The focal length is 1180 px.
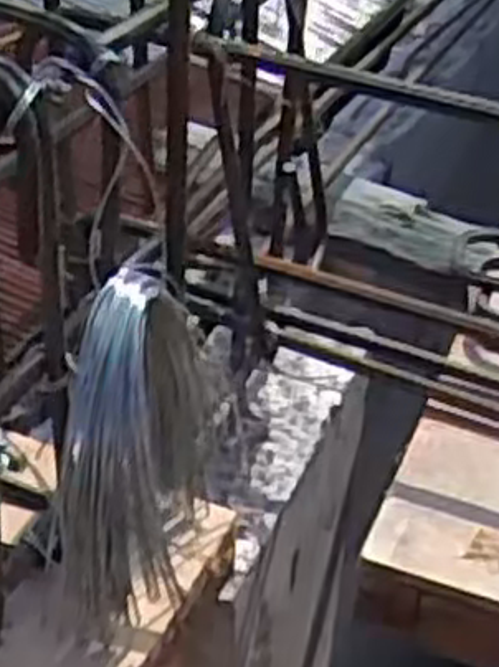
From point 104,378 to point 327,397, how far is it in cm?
38.4

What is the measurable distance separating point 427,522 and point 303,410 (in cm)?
23.7

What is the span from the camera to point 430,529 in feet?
2.339

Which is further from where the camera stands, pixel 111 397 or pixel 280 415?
pixel 280 415

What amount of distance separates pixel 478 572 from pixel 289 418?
26.9cm

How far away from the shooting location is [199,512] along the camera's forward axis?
71.8 centimetres

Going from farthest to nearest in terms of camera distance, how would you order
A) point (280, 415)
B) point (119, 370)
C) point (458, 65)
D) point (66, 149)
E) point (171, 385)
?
1. point (458, 65)
2. point (280, 415)
3. point (66, 149)
4. point (171, 385)
5. point (119, 370)

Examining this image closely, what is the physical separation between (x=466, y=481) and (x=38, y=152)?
383mm

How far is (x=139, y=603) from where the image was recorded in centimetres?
65.2

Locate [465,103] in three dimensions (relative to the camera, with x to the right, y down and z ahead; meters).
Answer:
(0.117, -0.125, 0.634)

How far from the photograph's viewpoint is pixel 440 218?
3.755ft

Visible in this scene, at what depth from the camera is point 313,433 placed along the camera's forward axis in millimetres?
925

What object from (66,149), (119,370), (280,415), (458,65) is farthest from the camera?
(458,65)

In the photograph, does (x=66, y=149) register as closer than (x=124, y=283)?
No

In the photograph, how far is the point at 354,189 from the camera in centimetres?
118.5

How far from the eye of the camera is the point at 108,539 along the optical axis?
1.966 ft

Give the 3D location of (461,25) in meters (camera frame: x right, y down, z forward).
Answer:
(0.303, -0.440, 1.664)

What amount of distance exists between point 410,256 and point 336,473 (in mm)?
230

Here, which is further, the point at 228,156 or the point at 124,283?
the point at 228,156

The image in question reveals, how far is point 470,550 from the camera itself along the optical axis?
706 millimetres

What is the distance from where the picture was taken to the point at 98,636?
0.630 metres

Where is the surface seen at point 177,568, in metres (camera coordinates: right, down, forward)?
(-0.041, 0.133, 0.675)

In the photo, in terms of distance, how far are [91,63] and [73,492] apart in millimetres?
215
